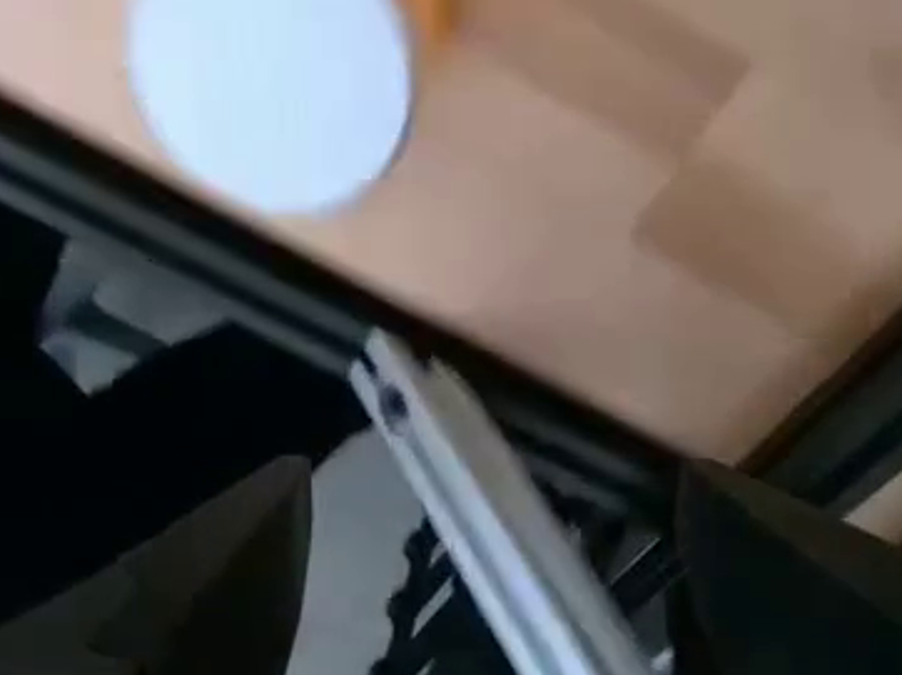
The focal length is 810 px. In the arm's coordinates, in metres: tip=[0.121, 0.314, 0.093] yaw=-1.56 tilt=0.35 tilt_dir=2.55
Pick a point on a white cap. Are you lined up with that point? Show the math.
White cap: at (267, 41)
Spot straight below the gripper: (562, 179)
Gap right in the picture ≈ -0.043 m
Gap up in the picture ≈ 0.046 m
Picture right, in the arm's axes = (cos(yaw), sin(yaw)) = (cos(-1.56), sin(-1.56)) = (0.011, -1.000)
Picture up, in the arm's axes = (-sin(yaw), cos(yaw)) = (1.000, 0.011)
Move = gap right × picture right + gap up × picture up = -0.043 × (0.011, -1.000) + 0.046 × (1.000, 0.011) = (0.046, 0.044) m
Goal = tip + move = (0.121, 0.314) + (0.046, 0.044) = (0.167, 0.358) m
Length of the move = √(0.046² + 0.044²) = 0.064 m
Lined up (within 0.02 m)? 0.064 ≥ 0.02, so no
